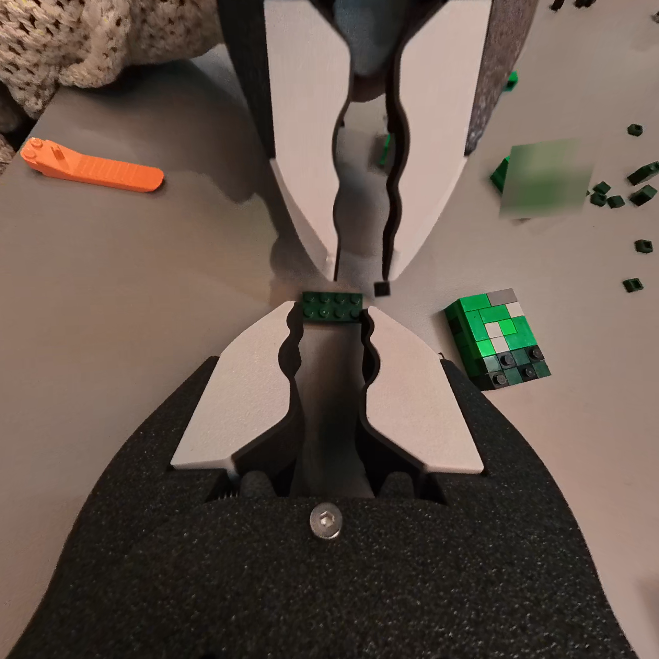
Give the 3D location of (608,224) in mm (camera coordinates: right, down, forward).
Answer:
(189, -71, 187)

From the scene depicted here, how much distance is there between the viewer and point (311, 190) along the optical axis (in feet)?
0.352

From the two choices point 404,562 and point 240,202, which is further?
point 240,202

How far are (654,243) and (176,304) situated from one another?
30.5 centimetres

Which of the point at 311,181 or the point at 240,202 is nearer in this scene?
the point at 311,181

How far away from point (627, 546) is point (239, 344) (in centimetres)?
20.2

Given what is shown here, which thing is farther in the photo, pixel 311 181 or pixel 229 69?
pixel 229 69

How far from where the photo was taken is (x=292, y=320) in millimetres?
116

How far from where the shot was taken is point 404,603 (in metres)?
0.041

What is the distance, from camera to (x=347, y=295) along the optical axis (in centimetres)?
14.7

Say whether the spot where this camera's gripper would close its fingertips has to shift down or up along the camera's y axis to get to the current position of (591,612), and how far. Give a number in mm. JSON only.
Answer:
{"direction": "down", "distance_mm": 54}

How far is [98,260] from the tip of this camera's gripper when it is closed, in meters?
0.129

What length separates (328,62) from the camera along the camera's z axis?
8.9cm

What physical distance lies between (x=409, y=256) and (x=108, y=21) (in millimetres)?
202

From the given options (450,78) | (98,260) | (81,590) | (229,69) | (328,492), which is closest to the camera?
(81,590)

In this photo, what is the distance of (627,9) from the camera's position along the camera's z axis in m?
0.264

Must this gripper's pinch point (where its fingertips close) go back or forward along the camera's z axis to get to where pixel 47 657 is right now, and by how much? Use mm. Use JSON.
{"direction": "back", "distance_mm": 106}

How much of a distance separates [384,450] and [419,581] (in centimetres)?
2.6

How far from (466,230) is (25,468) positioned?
258 mm

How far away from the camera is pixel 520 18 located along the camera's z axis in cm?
8.4

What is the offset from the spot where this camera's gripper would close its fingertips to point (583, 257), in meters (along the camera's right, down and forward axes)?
(0.164, -0.037, 0.035)

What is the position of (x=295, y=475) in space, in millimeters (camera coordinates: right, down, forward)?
(-16, 68, 129)

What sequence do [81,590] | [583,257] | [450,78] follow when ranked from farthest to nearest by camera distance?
1. [583,257]
2. [450,78]
3. [81,590]

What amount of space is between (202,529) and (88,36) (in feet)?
0.841

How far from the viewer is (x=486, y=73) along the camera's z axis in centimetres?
9.1

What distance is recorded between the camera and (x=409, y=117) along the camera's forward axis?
0.316 ft

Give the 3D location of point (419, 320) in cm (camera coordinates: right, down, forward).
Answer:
(5.1, -0.5, 15.7)
